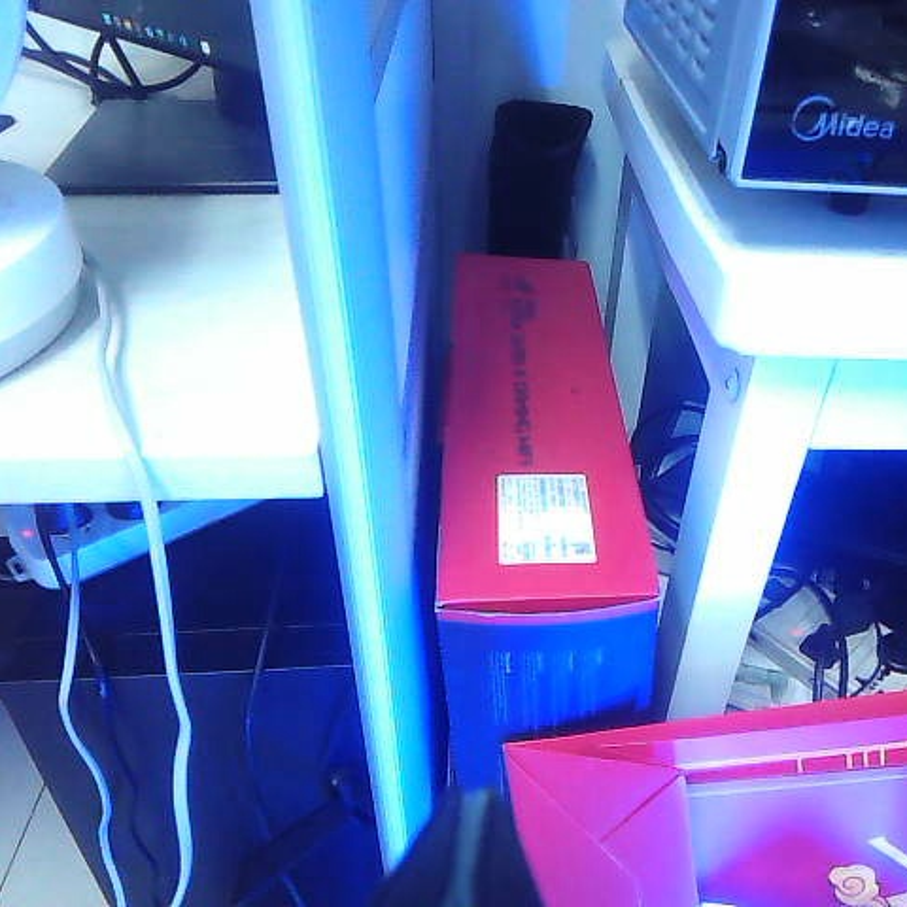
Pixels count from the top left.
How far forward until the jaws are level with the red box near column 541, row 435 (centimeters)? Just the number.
40.1
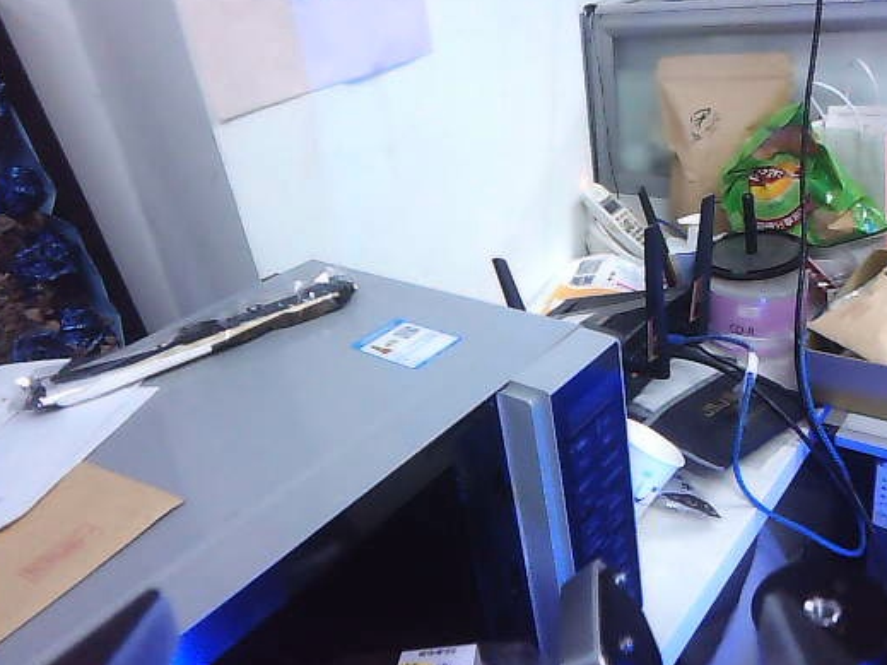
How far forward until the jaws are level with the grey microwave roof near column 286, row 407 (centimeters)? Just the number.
31.1
